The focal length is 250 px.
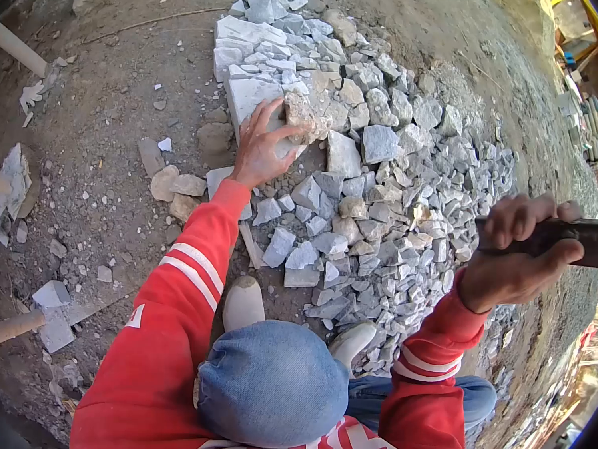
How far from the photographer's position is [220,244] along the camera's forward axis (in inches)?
15.18

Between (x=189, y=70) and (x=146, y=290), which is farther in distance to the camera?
(x=189, y=70)

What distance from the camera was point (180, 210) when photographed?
1.907 feet

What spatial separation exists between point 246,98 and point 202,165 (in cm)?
21.7

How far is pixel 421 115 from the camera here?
2.328 ft

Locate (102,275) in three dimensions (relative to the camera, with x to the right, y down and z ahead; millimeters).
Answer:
(-555, 156, 525)

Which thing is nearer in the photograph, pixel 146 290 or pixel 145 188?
pixel 146 290

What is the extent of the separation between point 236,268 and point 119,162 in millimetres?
469

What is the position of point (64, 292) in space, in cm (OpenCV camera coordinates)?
(-77.4, 24.8, 51.6)

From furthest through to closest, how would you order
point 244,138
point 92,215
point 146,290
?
point 92,215 → point 244,138 → point 146,290

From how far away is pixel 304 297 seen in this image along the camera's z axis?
2.155ft

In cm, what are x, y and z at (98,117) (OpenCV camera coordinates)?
(-62.8, -33.3, 52.6)

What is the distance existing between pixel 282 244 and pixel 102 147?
620 millimetres

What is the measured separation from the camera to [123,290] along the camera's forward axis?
1.877ft

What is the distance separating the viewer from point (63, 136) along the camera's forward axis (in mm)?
499

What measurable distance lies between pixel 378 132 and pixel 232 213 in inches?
19.01

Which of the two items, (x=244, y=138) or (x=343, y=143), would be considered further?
(x=343, y=143)

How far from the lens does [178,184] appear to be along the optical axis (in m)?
0.550

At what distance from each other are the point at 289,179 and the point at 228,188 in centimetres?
29.0

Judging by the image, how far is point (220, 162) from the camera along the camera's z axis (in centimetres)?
62.3

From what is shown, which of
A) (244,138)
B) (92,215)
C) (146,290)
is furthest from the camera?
(92,215)

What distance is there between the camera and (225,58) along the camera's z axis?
0.545m

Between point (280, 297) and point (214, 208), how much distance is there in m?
0.351
